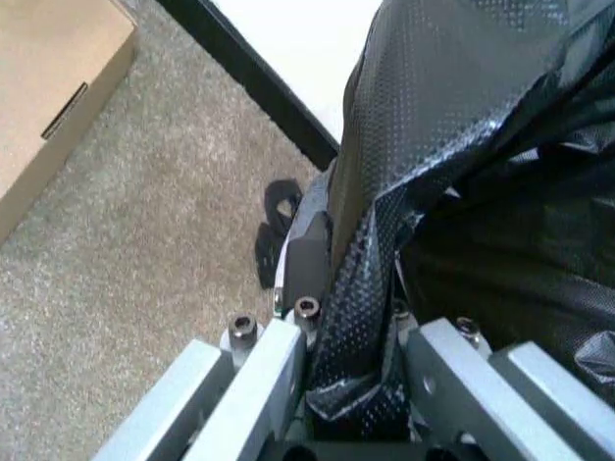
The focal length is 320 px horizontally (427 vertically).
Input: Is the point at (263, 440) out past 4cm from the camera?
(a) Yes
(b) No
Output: a
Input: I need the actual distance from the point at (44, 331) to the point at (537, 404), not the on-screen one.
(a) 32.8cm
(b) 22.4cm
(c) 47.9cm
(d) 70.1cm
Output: a
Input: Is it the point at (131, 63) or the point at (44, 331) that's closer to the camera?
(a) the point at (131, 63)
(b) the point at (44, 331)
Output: b
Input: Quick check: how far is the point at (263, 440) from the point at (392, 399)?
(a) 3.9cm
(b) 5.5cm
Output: a
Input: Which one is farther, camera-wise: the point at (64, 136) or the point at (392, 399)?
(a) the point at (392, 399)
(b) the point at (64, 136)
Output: b
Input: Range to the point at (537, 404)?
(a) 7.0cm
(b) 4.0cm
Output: a
